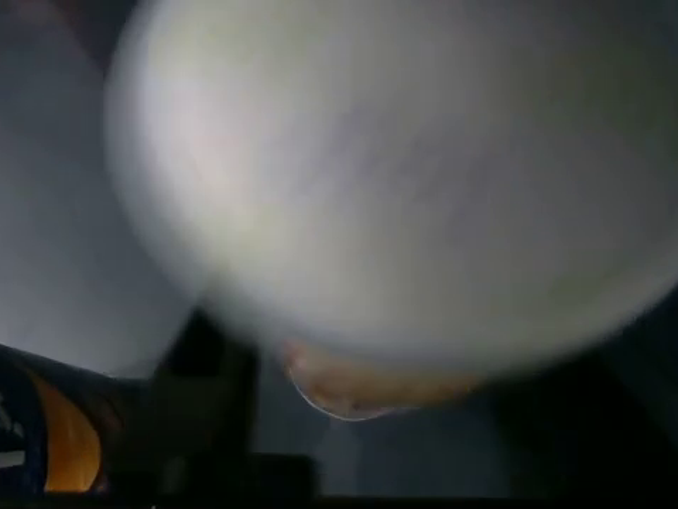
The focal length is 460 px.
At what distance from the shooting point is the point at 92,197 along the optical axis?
282 millimetres

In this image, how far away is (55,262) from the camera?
263mm

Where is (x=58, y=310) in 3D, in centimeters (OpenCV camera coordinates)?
(-15.4, 3.1, 25.2)

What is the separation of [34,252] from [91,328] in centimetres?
6.1

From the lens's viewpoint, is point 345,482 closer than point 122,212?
Yes

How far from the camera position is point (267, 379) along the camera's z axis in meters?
0.242

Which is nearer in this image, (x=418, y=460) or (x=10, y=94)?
(x=418, y=460)

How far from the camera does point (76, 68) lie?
0.323 m

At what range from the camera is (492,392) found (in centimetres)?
24.5

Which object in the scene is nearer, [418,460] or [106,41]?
[418,460]

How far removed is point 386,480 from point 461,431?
4.5 cm

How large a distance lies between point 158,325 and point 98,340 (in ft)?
0.105

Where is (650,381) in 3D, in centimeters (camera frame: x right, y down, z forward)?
(16.6, 6.8, 25.4)

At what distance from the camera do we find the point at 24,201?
27.8 centimetres

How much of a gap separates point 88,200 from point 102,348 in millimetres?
95

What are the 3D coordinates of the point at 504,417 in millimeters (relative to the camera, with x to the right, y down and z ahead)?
(84, 84, 240)

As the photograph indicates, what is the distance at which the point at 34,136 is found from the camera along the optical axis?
297 millimetres

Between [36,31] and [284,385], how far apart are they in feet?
1.035

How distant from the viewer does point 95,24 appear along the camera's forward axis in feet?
1.121

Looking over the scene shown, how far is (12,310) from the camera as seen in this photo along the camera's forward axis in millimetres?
250

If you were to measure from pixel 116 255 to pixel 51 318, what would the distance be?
0.156 feet
